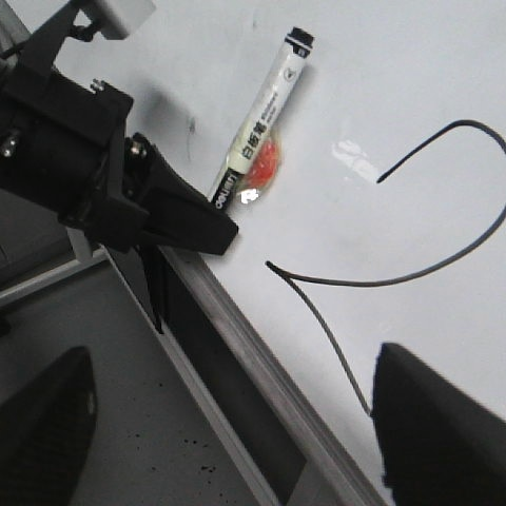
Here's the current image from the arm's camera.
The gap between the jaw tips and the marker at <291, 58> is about 20.9 cm.
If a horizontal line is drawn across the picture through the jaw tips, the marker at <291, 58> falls above it.
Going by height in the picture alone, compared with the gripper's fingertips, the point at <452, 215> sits higher.
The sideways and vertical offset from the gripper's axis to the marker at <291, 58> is 3.0 cm right and 6.6 cm up.
